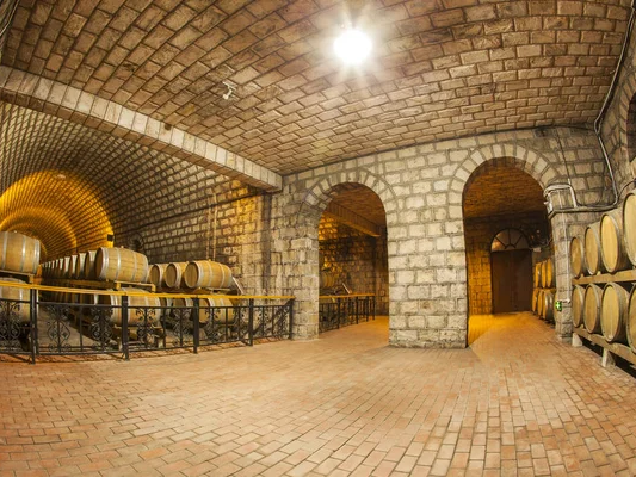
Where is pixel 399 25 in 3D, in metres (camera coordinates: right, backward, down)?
(0.93, -3.84, -2.46)

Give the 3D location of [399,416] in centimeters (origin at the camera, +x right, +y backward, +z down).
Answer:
(73, -301, 162)

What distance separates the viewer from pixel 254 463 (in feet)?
7.04

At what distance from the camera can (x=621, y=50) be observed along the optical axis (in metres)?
4.38

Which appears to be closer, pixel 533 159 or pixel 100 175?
pixel 533 159

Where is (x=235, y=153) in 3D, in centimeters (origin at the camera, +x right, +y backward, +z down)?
(-185, -725, -190)

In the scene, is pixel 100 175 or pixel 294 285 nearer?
pixel 294 285

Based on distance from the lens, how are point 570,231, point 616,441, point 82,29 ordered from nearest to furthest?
1. point 616,441
2. point 82,29
3. point 570,231

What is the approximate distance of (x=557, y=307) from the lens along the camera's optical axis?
6.08 meters

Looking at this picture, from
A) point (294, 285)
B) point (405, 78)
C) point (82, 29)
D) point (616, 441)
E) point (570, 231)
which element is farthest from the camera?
point (294, 285)

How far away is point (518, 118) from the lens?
19.9ft

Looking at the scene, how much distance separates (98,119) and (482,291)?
1394 cm

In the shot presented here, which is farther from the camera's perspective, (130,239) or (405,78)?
(130,239)

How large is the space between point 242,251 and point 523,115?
7.03 meters

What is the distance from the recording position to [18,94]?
4331 millimetres

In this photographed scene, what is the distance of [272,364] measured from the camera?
507cm

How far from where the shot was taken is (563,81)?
505 centimetres

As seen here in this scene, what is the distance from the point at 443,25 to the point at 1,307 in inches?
274

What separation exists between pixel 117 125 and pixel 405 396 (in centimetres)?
582

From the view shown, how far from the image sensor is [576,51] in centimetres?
441

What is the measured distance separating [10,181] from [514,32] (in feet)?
44.0

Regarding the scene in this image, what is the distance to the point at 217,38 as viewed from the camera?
3936mm

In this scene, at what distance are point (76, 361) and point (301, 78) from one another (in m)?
5.16
